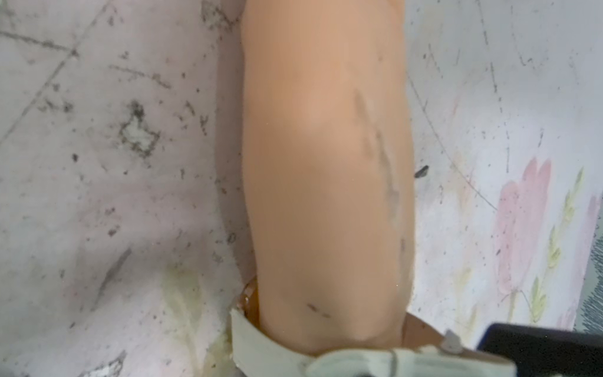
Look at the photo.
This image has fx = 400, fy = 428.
Of pixel 521,79 and pixel 15,244, which one is farther from the camera?
Answer:
Pixel 521,79
Of pixel 235,336 and pixel 484,306, which one is farther from the camera?
Answer:
Pixel 484,306
Of pixel 206,17 and pixel 590,123, which one is farther from the camera?
Answer:
Pixel 590,123
i need the depth for pixel 173,353
Answer:
11.5 cm
Pixel 206,17 and pixel 590,123: distance?
Answer:
42.4 cm
how far away is pixel 173,353 from pixel 15,244
Answer:
5.9 cm
